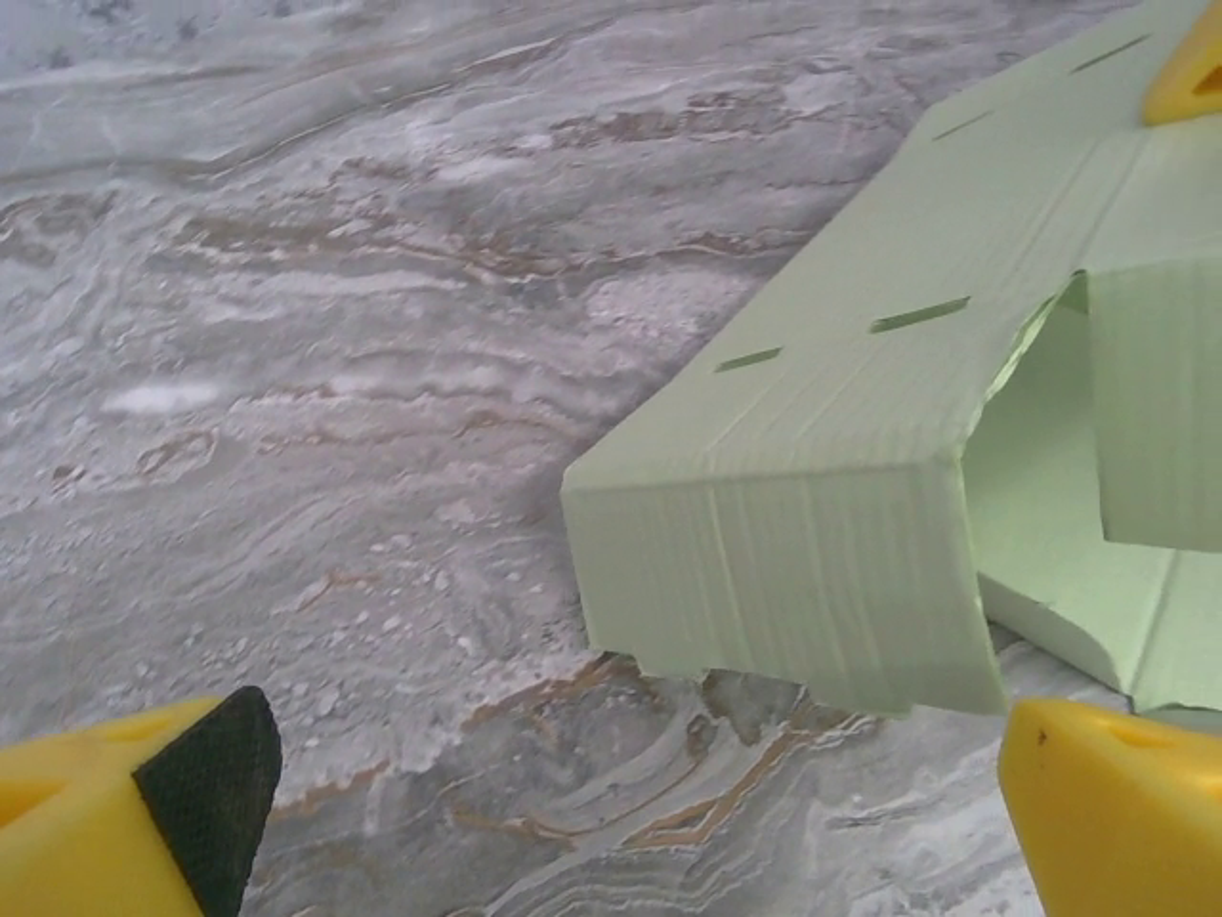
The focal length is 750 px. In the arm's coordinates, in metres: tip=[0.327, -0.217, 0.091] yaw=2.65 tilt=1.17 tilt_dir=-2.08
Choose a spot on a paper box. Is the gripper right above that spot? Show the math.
Paper box: pixel (821, 440)
Where the gripper would land: (622, 882)
Gap right in the picture ≈ 0.031 m
Gap up in the picture ≈ 0.048 m
Picture right, in the arm's axes = (cos(yaw), sin(yaw)) = (cos(2.65), sin(2.65)) = (-0.882, 0.472)
Picture up, in the arm's axes = (-sin(yaw), cos(yaw)) = (-0.472, -0.882)
Move = gap right × picture right + gap up × picture up = 0.031 × (-0.882, 0.472) + 0.048 × (-0.472, -0.882) = (-0.050, -0.028) m
Target = tip + move = (0.327, -0.217) + (-0.050, -0.028) = (0.277, -0.245) m
Length of the move = √((-0.050)² + (-0.028)²) = 0.057 m
Lined up (within 0.02 m)? 0.057 ≥ 0.02, so no
